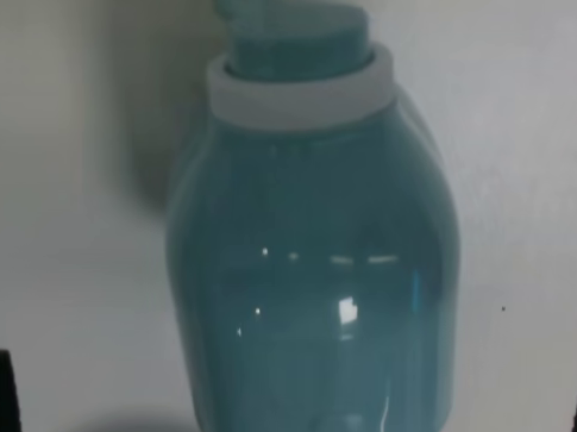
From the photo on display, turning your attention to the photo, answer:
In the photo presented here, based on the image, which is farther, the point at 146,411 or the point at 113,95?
the point at 146,411

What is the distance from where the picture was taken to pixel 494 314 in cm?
22.4

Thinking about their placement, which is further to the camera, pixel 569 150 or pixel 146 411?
pixel 146 411

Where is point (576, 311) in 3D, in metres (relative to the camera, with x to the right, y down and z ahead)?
(0.089, 0.029, 0.224)

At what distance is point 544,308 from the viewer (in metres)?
0.224

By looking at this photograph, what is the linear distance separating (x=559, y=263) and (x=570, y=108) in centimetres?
4.8

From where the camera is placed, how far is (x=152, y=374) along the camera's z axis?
0.232 m

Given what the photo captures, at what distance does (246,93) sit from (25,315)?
10.0cm

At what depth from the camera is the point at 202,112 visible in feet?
0.638

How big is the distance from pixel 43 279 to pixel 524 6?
0.155m

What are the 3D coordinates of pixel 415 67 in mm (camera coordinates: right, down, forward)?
(34, -39, 190)

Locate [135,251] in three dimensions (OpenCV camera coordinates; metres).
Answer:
(-0.046, 0.011, 0.213)

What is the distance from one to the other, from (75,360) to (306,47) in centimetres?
12.3

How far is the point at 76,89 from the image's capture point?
191 mm

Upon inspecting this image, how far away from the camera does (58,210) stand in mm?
206

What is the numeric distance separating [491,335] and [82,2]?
154mm

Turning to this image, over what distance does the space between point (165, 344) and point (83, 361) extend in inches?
1.06

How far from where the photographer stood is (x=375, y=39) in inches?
7.35

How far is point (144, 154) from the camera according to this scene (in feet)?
0.654

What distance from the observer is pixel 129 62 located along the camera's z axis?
0.188m
